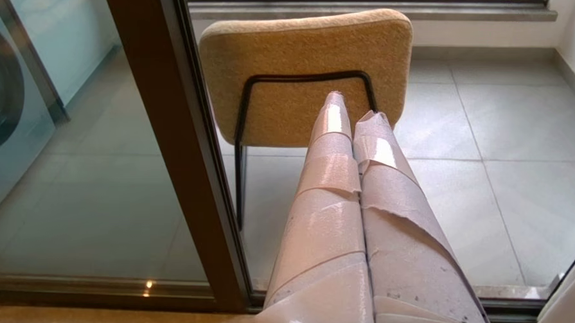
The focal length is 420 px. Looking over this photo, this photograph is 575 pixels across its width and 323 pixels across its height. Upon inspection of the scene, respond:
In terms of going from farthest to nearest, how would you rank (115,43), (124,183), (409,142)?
(409,142) → (124,183) → (115,43)

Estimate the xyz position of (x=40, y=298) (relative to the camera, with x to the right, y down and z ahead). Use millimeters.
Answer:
(-752, 419, 1301)

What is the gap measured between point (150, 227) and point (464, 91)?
5.401 ft

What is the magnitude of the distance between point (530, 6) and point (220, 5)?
1688 millimetres

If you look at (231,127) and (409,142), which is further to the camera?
(409,142)

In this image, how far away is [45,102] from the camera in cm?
81.1

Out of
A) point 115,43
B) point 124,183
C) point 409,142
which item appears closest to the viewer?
point 115,43

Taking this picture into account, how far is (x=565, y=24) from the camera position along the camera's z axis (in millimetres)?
2045

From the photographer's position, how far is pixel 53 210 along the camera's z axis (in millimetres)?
1058

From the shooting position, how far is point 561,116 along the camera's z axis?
1.852 m

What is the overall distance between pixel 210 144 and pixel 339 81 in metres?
0.420

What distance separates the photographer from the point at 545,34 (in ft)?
6.931

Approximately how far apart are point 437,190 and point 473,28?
3.462 ft

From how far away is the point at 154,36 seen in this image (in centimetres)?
67.0

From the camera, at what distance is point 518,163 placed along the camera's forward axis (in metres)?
1.688

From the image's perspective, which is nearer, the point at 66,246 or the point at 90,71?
the point at 90,71

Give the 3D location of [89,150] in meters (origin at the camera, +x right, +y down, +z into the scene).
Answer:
(-0.415, -0.022, 0.899)

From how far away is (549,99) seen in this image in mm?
1933

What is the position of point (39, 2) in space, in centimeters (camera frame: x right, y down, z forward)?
(-38.6, -24.9, 66.8)

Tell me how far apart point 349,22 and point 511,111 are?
1.300m

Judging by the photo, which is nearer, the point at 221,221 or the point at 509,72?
the point at 221,221

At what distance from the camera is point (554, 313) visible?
101.9cm

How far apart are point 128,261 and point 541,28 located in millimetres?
2239
